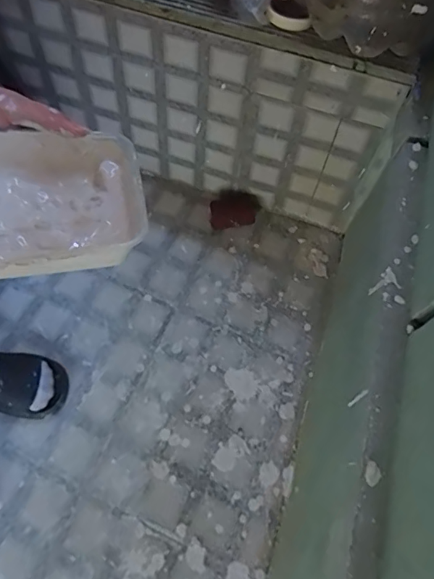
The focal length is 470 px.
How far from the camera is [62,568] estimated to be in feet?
3.140

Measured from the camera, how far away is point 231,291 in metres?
1.160

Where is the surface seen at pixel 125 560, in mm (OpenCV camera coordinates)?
(-162, 468, 963)

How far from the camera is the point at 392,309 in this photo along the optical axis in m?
0.605

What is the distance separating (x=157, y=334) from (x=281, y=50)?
672 millimetres

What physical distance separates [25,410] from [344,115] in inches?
33.66

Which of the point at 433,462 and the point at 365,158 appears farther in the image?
the point at 365,158

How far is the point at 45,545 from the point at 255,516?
1.262 ft

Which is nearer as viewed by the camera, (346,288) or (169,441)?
(169,441)

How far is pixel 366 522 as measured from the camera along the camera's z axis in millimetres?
511

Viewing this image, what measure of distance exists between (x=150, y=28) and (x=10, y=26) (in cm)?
33.3

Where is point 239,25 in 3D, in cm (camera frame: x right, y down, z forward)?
(4.0, -47.6, 77.2)

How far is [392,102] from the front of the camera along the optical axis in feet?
2.628

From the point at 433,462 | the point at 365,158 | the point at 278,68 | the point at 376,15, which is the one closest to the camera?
the point at 433,462

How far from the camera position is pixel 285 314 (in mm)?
1143

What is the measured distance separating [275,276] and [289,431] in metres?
0.343

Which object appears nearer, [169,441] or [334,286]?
[169,441]

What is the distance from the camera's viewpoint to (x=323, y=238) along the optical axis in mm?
1223

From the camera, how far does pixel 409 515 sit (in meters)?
0.459

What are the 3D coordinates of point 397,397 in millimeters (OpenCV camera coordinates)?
(198, 112, 541)

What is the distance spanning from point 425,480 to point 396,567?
0.080 meters

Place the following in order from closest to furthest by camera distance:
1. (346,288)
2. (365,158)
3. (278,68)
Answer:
(278,68) → (365,158) → (346,288)

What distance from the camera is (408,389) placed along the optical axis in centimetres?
52.1
